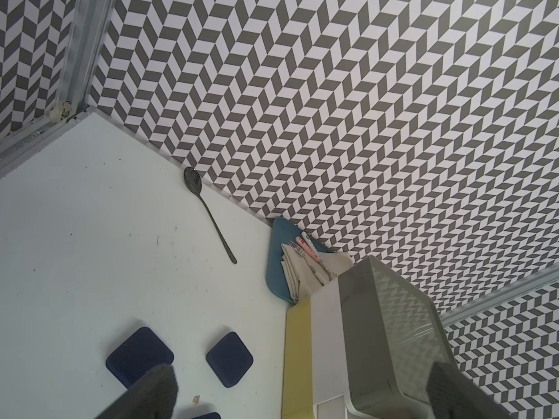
Q1. Which side of the outer box seen at (139, 356) do I nudge, right or left, so it ends up closer to the middle of the image? Format: JSON
A1. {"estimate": "left"}

Q2. One statement says the outer box seen at (139, 356) is right of the image centre; another says it is left. Which should be accepted, the first or the second? Format: JSON
A2. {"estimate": "the second"}

